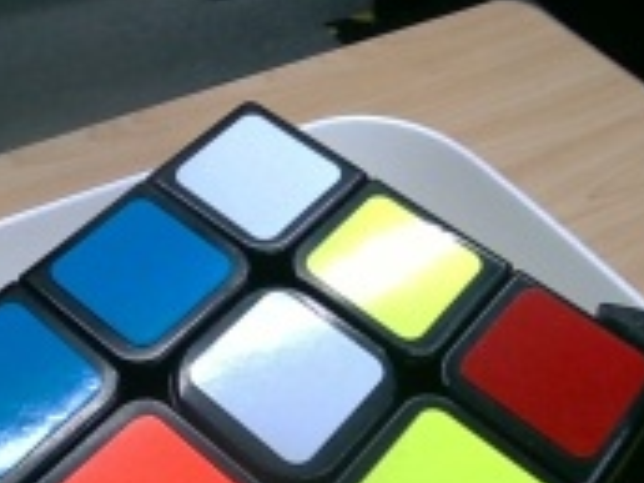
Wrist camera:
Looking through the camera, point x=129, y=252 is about 3.2 inches away.
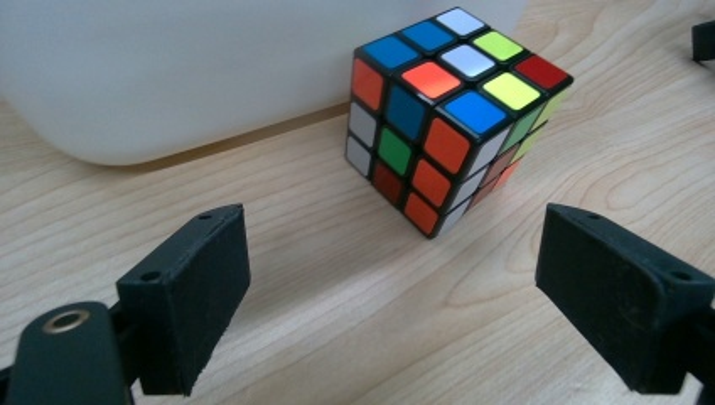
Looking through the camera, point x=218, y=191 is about 6.0 inches away.
